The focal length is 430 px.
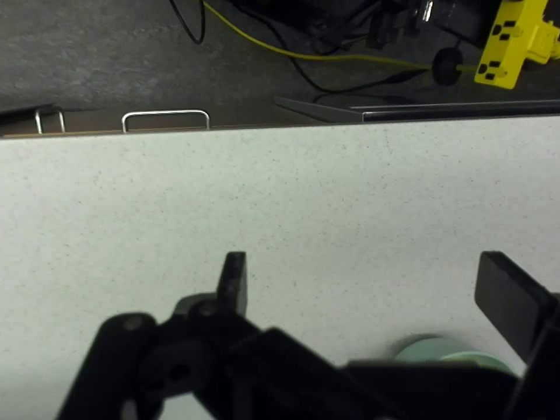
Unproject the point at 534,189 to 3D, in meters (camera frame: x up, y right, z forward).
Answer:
(0.024, 0.305, 0.515)

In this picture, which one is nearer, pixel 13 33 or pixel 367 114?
pixel 367 114

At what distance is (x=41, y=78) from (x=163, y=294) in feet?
3.370

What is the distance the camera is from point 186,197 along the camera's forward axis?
0.452m

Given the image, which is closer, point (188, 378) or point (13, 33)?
point (188, 378)

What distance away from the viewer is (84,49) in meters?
1.205

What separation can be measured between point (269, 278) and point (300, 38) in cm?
93.3

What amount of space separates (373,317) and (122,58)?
41.72 inches

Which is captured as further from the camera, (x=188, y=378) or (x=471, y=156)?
(x=471, y=156)

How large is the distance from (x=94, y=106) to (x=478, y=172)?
43.67 inches

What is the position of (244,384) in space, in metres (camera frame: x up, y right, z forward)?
(-0.038, -0.008, 0.094)

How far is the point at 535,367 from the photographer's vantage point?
8.6 centimetres

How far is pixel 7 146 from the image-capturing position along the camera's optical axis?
413 mm

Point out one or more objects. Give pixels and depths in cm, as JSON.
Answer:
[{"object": "bowl", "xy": [423, 350], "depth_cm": 49.5}]

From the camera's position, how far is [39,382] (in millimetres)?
484

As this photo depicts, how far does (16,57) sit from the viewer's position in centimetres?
118.9

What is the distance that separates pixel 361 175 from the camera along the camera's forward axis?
1.562 feet

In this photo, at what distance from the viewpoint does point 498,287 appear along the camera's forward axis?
14.4 cm
